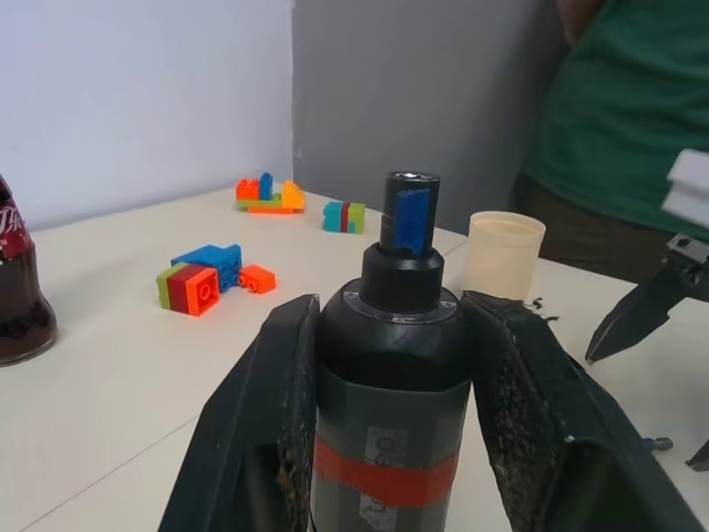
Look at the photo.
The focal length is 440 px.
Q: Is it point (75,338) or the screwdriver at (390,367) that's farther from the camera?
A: point (75,338)
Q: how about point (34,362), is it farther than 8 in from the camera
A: Yes
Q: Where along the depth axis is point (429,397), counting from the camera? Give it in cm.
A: 8.3
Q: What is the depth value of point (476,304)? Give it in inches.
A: 3.5
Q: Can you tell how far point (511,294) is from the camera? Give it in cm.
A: 38.9
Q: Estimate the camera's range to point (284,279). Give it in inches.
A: 17.9
